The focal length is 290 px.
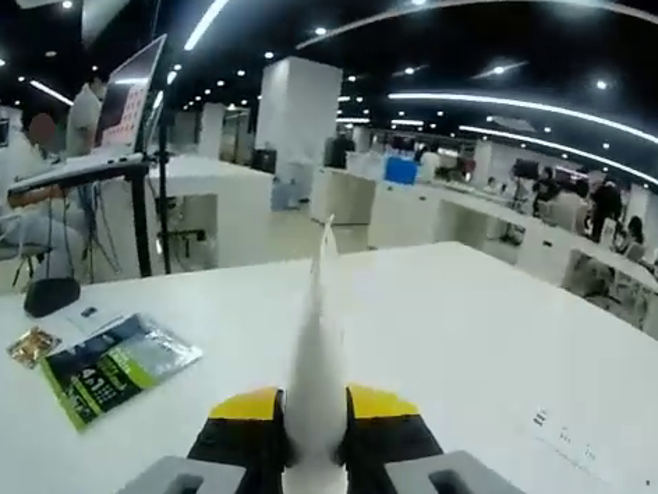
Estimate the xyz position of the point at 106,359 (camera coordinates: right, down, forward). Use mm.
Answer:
(-225, 112, 220)

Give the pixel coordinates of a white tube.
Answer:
[317,352]

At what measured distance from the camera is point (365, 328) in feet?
1.23

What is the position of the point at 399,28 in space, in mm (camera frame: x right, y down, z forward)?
(901, -2699, 2834)

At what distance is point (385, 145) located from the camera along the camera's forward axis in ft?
15.32

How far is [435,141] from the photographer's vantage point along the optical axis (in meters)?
4.76

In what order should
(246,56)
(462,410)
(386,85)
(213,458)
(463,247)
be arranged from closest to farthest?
(213,458), (462,410), (463,247), (246,56), (386,85)

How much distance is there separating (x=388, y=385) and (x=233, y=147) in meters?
5.39

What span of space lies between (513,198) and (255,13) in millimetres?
4501

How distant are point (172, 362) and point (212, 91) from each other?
233.67 inches

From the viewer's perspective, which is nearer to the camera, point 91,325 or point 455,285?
point 91,325

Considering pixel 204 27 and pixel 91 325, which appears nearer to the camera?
pixel 91 325

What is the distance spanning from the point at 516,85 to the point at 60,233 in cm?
506.7

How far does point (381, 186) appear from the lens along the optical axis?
2.80m

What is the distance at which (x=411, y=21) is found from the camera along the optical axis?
102.27 inches

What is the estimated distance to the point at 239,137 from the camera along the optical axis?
16.216 ft

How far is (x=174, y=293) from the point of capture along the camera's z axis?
1.247ft

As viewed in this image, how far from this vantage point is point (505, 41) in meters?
2.30
